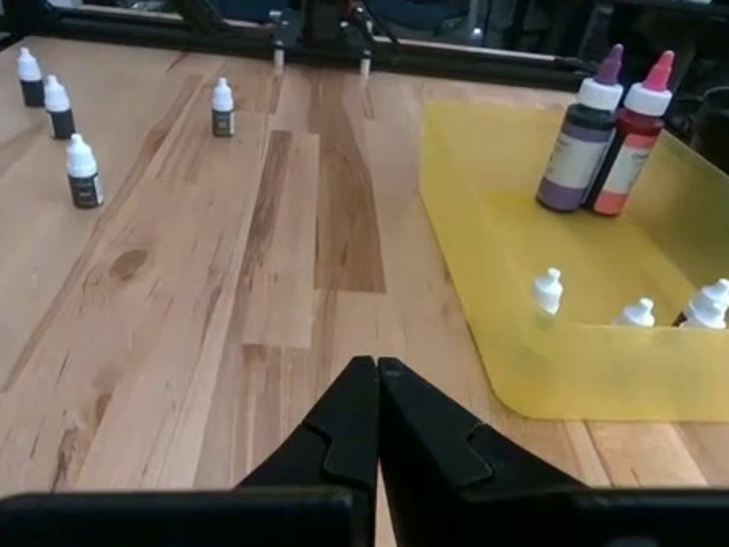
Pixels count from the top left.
Q: Verify: width of the purple bottle at (588, 126) > 0.019 m?
A: yes
Q: Depth estimate for the purple bottle at (588, 126), please.
A: 0.383 m
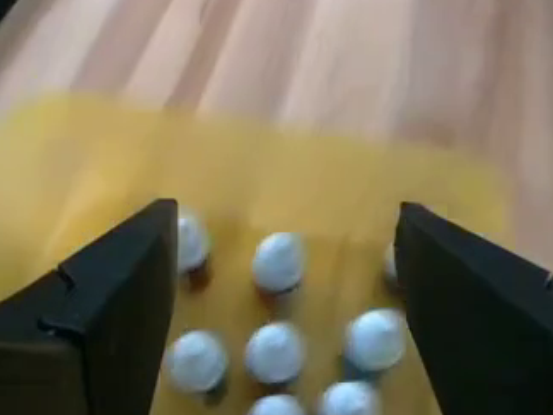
Q: Verify: width of the whitish cap at (273, 349) > 0.04 m?
A: no
Q: Depth estimate for the whitish cap at (273, 349), please.
A: 0.183 m
